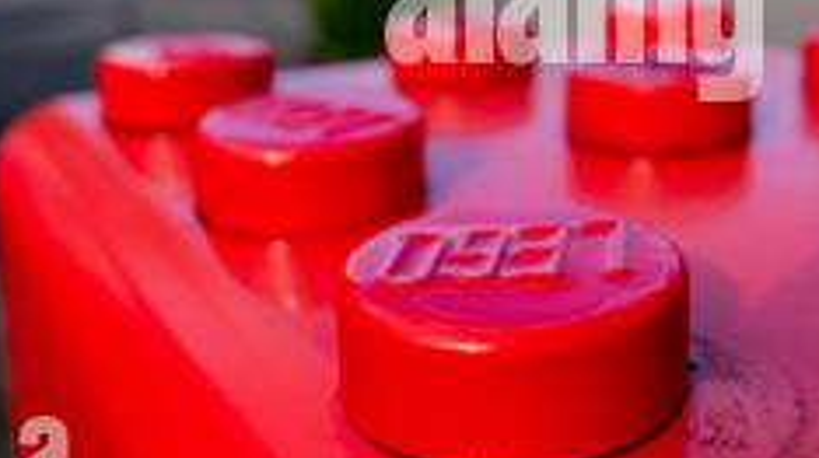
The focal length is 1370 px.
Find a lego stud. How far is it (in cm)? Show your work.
Position in the image: (512, 340)
Endpoints: (341, 351), (687, 330)
Size in the image = sqrt((687 - 341)**2 + (351 - 330)**2) = 347 px
Physical size ~ 7.7 cm
Depth = focal length * physical size / size in the image = 1370 * 7.7 / 347 = 30.4 cm
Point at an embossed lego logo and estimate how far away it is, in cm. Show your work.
Position in the image: (509, 253)
Endpoints: (383, 267), (628, 246)
Size in the image = sqrt((628 - 383)**2 + (267 - 246)**2) = 246 px
Physical size ~ 5.9 cm
Depth = focal length * physical size / size in the image = 1370 * 5.9 / 246 = 32.9 cm
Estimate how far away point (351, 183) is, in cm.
39.5
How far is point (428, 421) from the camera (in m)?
0.298
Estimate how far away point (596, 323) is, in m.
0.298
